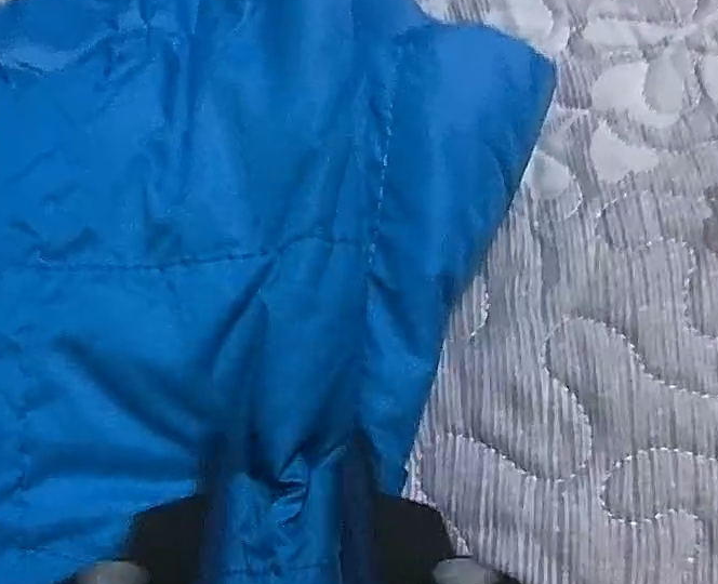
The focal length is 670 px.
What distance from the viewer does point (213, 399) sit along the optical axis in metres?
0.120

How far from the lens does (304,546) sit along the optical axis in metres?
0.114

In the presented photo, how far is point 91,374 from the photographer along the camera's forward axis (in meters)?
0.124

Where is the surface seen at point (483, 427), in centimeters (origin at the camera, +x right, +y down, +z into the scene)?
(2.8, 3.0, 14.6)

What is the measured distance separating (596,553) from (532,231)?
78 millimetres

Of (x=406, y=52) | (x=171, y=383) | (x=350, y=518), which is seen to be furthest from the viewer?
(x=406, y=52)

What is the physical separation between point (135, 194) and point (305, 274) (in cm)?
4.1

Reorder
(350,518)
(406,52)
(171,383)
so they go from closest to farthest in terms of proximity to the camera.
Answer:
(350,518) < (171,383) < (406,52)

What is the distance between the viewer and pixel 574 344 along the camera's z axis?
0.146 meters

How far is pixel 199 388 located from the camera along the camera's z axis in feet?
0.395

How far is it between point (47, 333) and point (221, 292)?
39 millimetres

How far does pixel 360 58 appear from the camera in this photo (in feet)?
0.457

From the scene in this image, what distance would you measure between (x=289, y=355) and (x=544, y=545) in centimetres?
6.8

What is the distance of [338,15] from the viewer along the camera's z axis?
0.135 metres

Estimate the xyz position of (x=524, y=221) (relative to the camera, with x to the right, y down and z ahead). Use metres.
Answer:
(0.042, -0.018, 0.163)

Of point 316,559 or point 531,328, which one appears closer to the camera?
point 316,559

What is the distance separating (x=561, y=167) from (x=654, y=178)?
0.98 inches

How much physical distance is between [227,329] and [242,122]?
0.043 meters

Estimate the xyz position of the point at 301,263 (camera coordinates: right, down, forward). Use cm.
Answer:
(-1.1, -0.5, 12.4)

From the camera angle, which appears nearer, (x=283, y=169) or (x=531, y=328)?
(x=283, y=169)

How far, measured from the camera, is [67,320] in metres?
0.126

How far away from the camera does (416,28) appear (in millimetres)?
153
